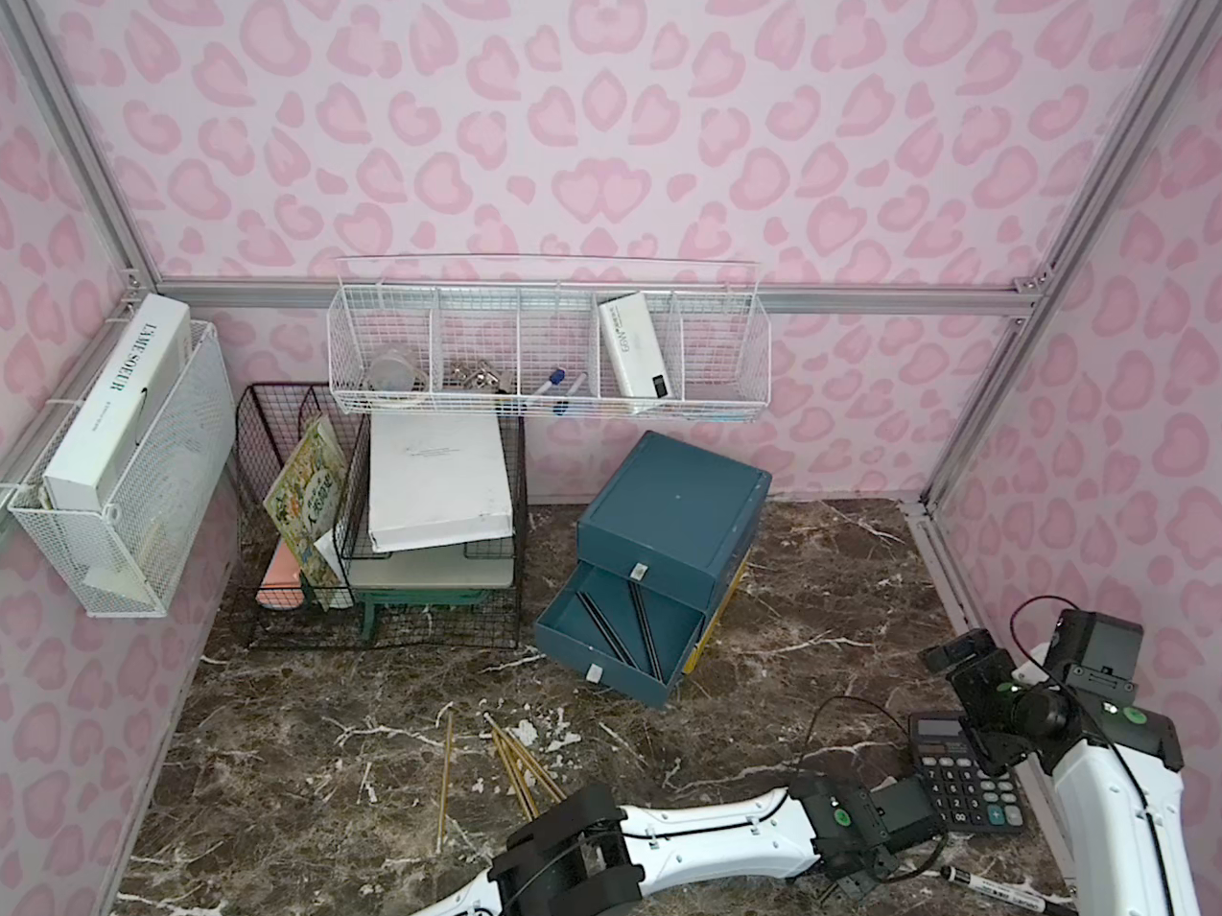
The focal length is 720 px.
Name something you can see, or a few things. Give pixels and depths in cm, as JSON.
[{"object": "black pencils in drawer", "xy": [613, 642], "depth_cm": 95.1}, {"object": "colorful picture book", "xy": [303, 503], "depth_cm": 100.0}, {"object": "black wire file rack", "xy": [356, 528], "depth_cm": 94.9}, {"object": "white paper stack", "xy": [434, 482], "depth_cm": 90.4}, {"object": "green stool frame", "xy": [368, 598], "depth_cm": 97.7}, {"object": "white small box", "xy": [627, 319], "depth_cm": 92.6}]
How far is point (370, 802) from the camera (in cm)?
90.2
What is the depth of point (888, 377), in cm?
109.3
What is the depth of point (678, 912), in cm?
82.0
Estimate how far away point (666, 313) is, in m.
0.972
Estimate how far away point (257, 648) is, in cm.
105.5
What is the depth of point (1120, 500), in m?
0.878
